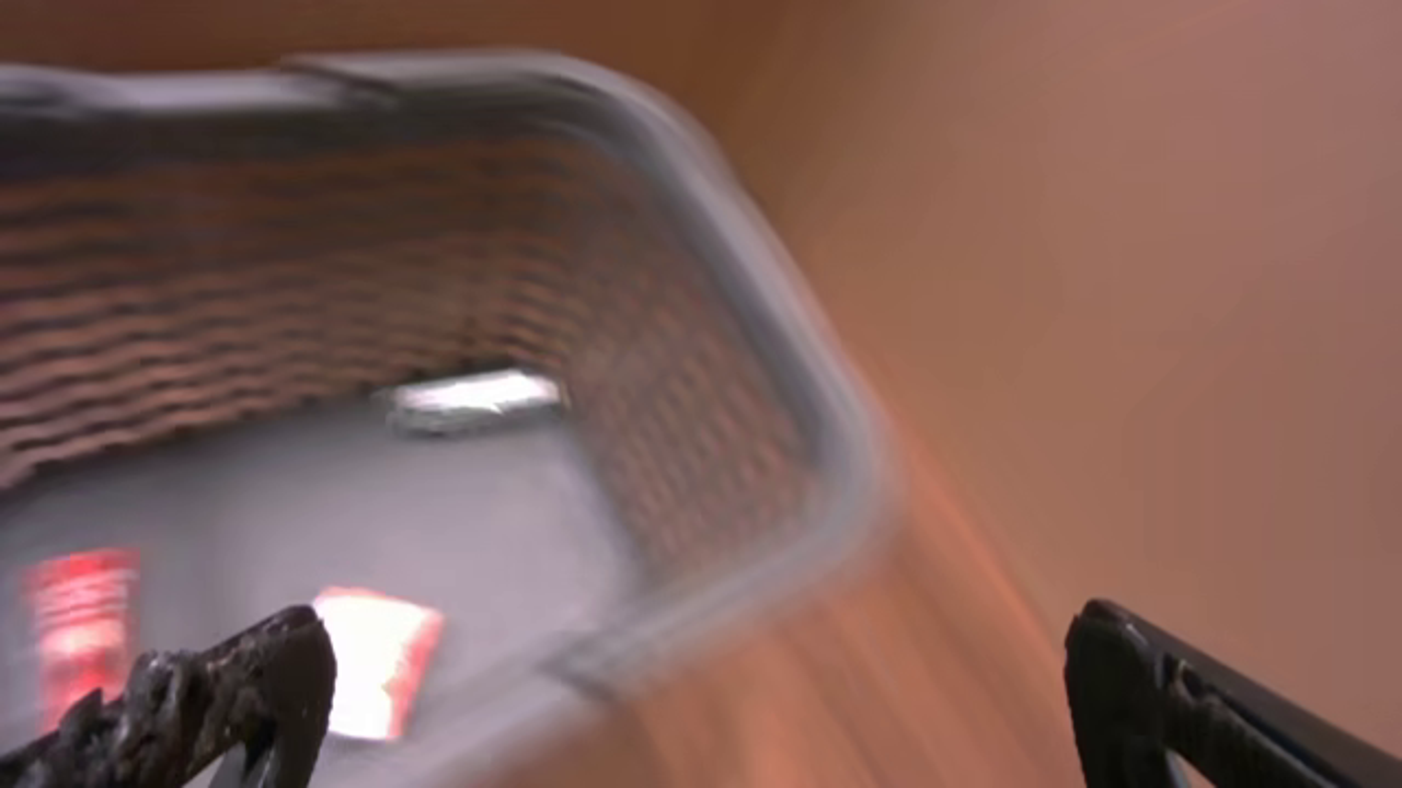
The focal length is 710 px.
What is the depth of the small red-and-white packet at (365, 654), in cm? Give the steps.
Actual size ≈ 8.0 cm
Endpoints: (343, 733), (383, 596)
Apparent size = √((383 - 343)² + (733 - 596)²) = 143 px
Distance from the camera = focal length · actual size / apparent size = 710 · 8.0 / 143 = 39.7 cm
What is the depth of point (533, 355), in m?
0.542
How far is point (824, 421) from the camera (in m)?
0.334
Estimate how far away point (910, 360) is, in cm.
71.4
